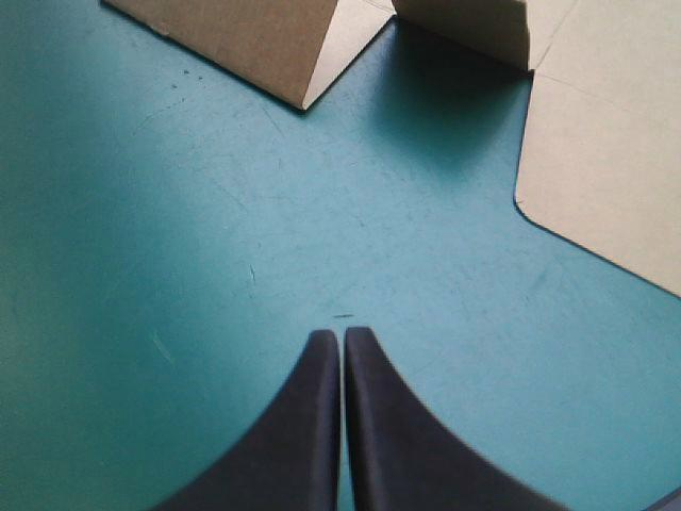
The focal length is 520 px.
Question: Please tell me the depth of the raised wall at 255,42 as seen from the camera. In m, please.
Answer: 0.325 metres

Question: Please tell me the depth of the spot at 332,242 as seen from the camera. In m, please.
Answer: 0.278 metres

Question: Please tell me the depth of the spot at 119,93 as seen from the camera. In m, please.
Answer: 0.325 metres

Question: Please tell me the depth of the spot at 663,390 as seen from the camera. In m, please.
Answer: 0.241 metres

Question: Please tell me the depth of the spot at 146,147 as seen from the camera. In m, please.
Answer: 0.306 metres

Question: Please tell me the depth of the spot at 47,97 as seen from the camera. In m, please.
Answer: 0.321 metres

